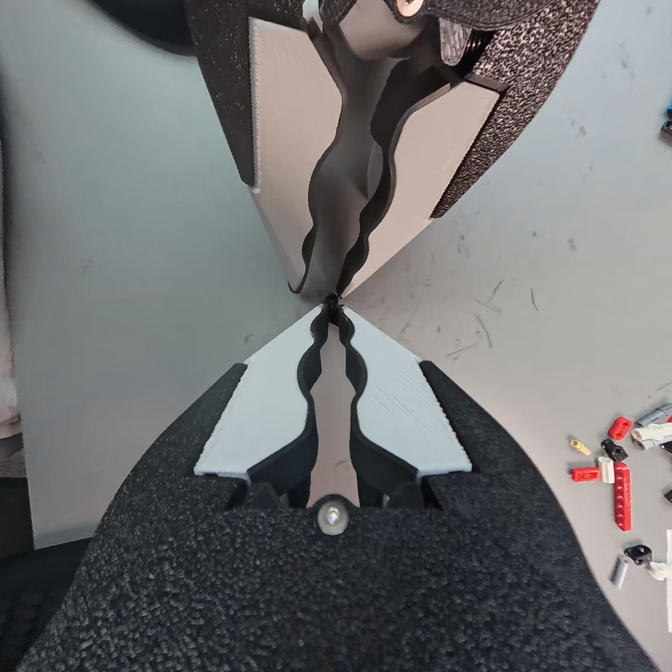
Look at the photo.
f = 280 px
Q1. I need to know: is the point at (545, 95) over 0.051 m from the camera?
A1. Yes

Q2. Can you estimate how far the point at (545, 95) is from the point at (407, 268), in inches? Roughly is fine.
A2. Roughly 3 in.

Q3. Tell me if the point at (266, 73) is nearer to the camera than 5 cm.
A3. No

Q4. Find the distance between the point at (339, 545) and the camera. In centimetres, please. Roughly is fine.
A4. Estimated at 5 cm.

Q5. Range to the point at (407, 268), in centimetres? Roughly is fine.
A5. 16 cm from the camera.

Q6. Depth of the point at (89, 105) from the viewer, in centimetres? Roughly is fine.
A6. The point at (89, 105) sits about 14 cm away.

